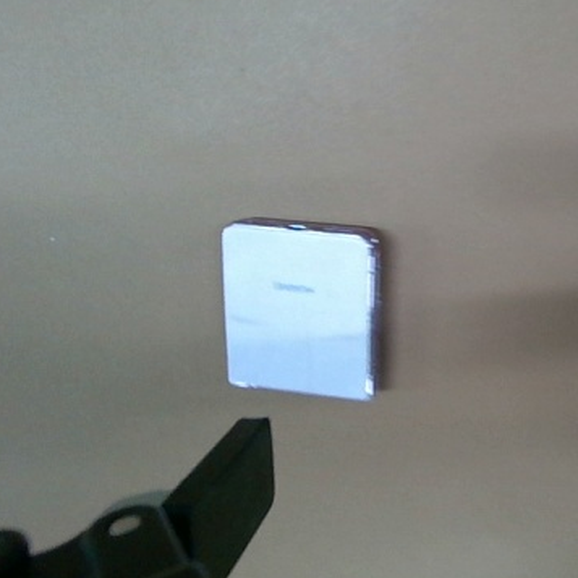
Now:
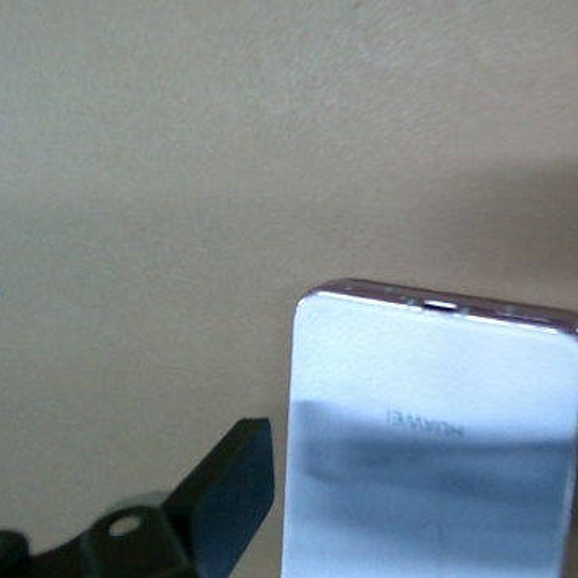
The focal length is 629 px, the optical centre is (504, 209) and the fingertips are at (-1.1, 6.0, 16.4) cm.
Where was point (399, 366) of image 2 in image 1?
[278, 260]
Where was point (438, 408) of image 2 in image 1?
[300, 279]
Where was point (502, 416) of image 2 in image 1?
[332, 283]
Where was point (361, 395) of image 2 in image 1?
[261, 277]
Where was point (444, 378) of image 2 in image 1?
[302, 264]
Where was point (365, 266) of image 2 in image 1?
[261, 209]
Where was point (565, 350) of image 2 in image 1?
[359, 246]
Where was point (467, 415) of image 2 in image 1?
[315, 282]
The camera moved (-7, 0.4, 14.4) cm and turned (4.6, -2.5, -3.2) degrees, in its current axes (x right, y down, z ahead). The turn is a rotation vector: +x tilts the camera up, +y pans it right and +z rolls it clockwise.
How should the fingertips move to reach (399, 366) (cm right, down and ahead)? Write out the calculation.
Same point in image 1: (278, 260)
Lens distortion: small
Corrected for the turn = (278, 260) rotated by (-4.6, 2.5, 3.2) degrees = (303, 298)
Shift in x = 303 − 399 = -96 px
Pixels from centre = 303 − 504 = -201 px
Depth = (focal length × move right − pixels from centre × move ahead) ÷ shift = (629 × (-7) − (-201) × 14.4) ÷ (-96) = (-4403 − (-2894.4)) ÷ (-96) = -1508.6 ÷ (-96) = 15.7 cm
Right of the camera = (x − centre x) × depth ÷ focal length = (399 − 504) × 15.7 ÷ 629 = -2.6 cm
Down from the camera = (y − centre y) × depth ÷ focal length = (366 − 209) × 15.7 ÷ 629 = 3.9 cm
Offset = (right, down, depth) − fingertips = (-2.6, 3.9, 15.7) − (-1.1, 6.0, 16.4) = (-1.5, -2.1, -0.7) cm
Between the fingers? no
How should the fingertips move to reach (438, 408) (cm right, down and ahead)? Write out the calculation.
Same point in image 1: (300, 279)
Lens distortion: small
Corrected for the turn = (300, 279) rotated by (-4.6, 2.5, 3.2) degrees = (323, 319)
Shift in x = 323 − 438 = -115 px
Pixels from centre = 323 − 504 = -181 px
Depth = (focal length × move right − pixels from centre × move ahead) ÷ shift = (629 × (-7) − (-181) × 14.4) ÷ (-115) = (-4403 − (-2606.4)) ÷ (-115) = -1796.6 ÷ (-115) = 15.6 cm
Right of the camera = (x − centre x) × depth ÷ focal length = (438 − 504) × 15.6 ÷ 629 = -1.6 cm
Down from the camera = (y − centre y) × depth ÷ focal length = (408 − 209) × 15.6 ÷ 629 = 4.9 cm
Offset = (right, down, depth) − fingertips = (-1.6, 4.9, 15.6) − (-1.1, 6.0, 16.4) = (-0.5, -1.1, -0.8) cm
Between the fingers? maybe
